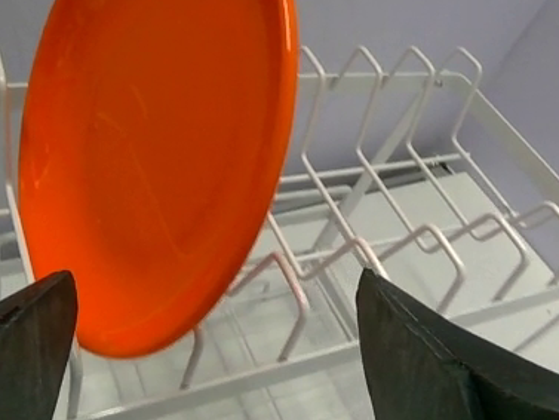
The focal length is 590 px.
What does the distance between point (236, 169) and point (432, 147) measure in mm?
631

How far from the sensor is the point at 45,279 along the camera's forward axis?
0.435 ft

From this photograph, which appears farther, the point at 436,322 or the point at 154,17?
the point at 154,17

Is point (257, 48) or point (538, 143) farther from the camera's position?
point (538, 143)

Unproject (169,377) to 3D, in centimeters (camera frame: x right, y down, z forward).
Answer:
(-8.5, 12.9, 44.0)

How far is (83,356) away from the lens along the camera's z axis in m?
0.429

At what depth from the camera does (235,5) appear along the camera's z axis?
16.0 centimetres

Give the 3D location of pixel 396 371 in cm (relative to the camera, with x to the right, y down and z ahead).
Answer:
(2.2, 3.1, 11.4)

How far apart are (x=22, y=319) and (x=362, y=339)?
0.079m

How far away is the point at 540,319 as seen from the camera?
0.617 m

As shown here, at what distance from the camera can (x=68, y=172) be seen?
22.8cm

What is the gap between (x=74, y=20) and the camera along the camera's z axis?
0.220 meters

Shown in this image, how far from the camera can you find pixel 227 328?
1.590ft

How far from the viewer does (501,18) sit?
0.596 metres

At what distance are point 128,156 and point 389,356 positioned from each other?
120 millimetres

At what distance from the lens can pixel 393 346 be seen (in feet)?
0.381

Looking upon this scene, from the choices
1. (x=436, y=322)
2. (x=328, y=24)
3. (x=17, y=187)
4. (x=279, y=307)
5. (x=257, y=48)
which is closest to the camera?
(x=436, y=322)

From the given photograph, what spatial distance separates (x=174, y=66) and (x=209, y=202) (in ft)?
0.165

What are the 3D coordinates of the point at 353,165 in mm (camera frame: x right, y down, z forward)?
(84, -51, 678)

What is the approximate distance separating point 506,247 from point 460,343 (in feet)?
2.028

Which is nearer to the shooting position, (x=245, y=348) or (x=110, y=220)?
(x=110, y=220)

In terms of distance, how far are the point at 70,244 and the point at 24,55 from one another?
0.189 meters

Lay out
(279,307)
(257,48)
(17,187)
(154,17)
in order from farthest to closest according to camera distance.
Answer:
(279,307) > (17,187) > (154,17) > (257,48)
